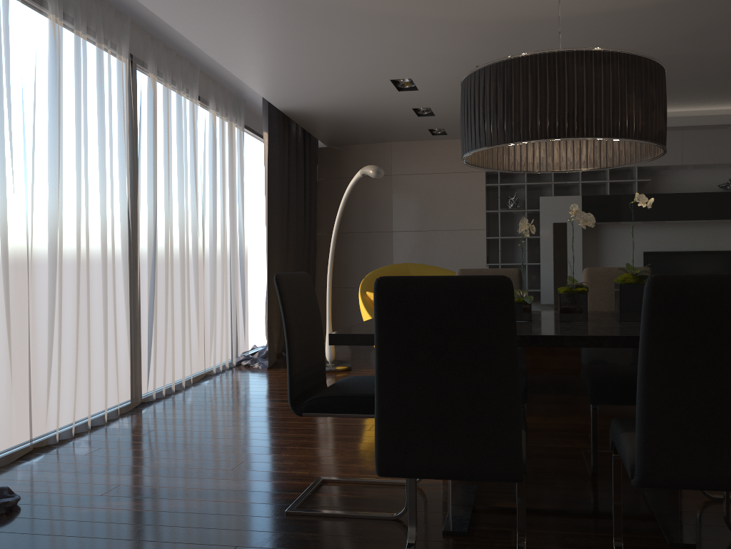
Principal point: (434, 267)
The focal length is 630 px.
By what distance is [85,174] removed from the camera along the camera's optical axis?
3.81 metres

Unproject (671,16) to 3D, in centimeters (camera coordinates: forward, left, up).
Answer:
(386, -146, 155)

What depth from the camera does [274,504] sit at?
2623 millimetres

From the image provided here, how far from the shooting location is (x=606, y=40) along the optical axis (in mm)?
4278

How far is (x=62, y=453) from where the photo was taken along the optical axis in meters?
3.37

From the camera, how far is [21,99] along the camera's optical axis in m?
3.26

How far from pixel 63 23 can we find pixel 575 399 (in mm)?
3556

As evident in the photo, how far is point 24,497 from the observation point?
8.98 feet

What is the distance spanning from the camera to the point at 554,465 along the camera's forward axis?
2495 mm

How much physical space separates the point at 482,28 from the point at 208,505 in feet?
10.3

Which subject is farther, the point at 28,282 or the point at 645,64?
the point at 28,282

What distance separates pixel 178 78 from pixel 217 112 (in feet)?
2.85

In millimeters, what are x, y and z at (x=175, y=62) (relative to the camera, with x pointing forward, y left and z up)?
(4997, 2056, 1635)

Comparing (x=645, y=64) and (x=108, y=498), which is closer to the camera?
(x=645, y=64)

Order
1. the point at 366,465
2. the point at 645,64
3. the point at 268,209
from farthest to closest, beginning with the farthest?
the point at 268,209 > the point at 366,465 > the point at 645,64

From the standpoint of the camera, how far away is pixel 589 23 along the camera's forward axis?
13.0 ft

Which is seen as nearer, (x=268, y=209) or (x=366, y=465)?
(x=366, y=465)

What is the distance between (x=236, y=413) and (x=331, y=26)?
8.57 feet

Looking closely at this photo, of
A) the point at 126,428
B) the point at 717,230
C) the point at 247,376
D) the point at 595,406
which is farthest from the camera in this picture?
the point at 717,230

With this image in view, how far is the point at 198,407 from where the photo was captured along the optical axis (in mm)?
4421

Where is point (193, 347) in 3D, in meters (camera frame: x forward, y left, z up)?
(5.29, 2.03, -0.67)

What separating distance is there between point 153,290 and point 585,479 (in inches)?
134

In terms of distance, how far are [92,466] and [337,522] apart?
1517 millimetres
